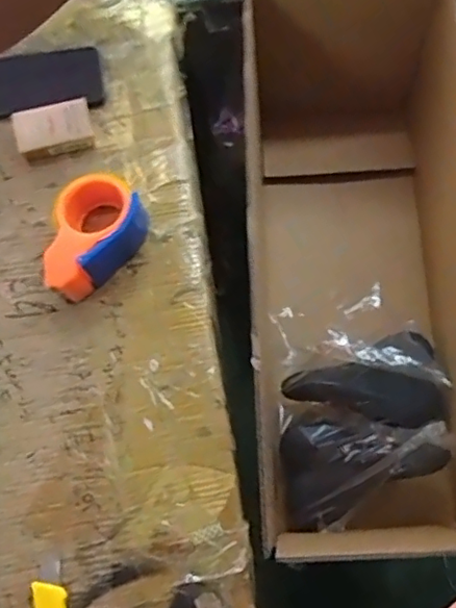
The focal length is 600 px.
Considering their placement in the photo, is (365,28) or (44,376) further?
(365,28)

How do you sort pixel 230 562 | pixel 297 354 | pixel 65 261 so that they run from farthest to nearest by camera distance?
pixel 297 354 > pixel 65 261 > pixel 230 562

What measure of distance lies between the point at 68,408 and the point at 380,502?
48.7cm

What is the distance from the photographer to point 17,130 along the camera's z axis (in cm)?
73.6

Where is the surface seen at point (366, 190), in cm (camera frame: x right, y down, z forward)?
(26.3, -21.6, 110.7)

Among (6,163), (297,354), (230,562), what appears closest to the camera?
(230,562)

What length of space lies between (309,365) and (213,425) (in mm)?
368

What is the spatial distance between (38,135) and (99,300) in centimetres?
22.0

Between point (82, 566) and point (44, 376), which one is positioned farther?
point (44, 376)

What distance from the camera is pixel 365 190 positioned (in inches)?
43.56

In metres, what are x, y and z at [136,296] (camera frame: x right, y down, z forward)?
(-0.102, -0.009, 0.689)

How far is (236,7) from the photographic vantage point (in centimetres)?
91.5

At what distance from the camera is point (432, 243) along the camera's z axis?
104.2 cm

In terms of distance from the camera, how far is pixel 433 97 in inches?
42.13

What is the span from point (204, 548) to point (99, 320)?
0.885 ft

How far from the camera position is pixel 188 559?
0.595 meters

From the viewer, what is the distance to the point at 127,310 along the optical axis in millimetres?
686

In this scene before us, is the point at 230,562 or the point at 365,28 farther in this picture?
the point at 365,28

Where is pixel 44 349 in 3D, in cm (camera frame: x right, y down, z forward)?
(-20.1, 5.0, 67.9)

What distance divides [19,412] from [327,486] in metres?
0.454

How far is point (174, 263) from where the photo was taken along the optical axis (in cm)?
69.0

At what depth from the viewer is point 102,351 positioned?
2.210 feet

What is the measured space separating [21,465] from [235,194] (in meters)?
0.790
